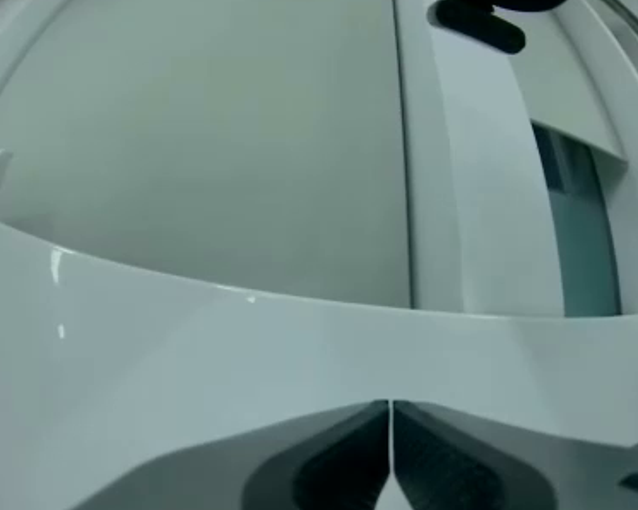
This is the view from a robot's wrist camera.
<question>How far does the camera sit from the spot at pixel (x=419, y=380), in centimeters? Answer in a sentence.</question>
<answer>Relative to the camera, the spot at pixel (x=419, y=380) sits at a depth of 22.3 cm.</answer>
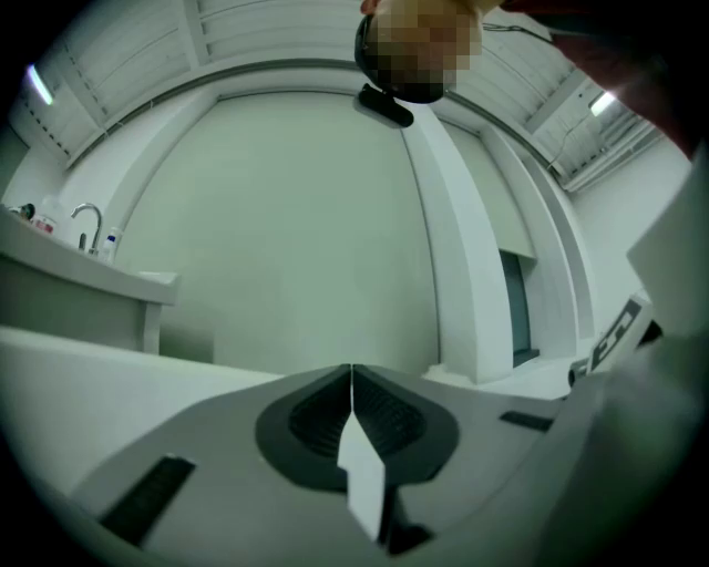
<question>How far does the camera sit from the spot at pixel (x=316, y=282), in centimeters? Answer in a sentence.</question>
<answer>Relative to the camera, the spot at pixel (x=316, y=282) sits at a depth of 49.8 cm.</answer>
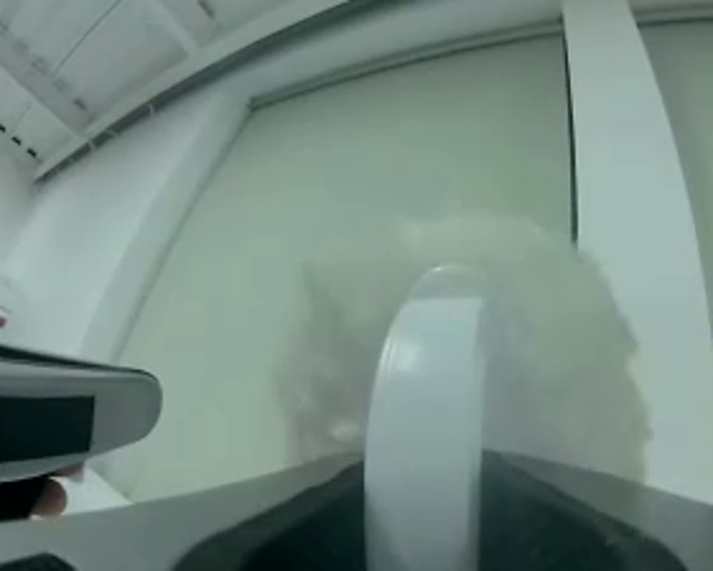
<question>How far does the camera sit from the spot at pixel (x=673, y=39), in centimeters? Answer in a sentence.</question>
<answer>Relative to the camera, the spot at pixel (x=673, y=39) sits at a depth of 79.2 cm.</answer>
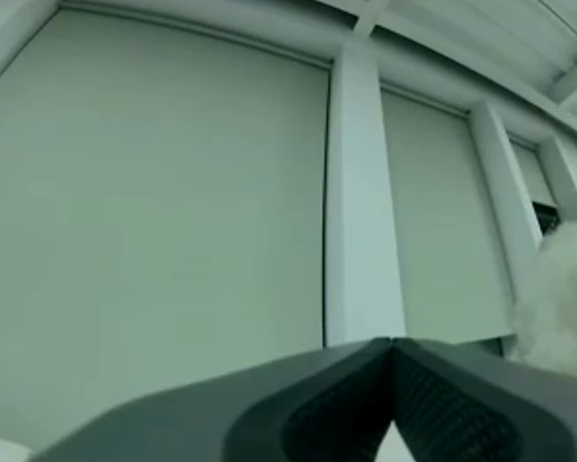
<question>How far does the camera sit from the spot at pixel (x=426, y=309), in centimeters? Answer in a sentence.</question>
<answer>Relative to the camera, the spot at pixel (x=426, y=309) sits at a depth of 105.5 cm.</answer>
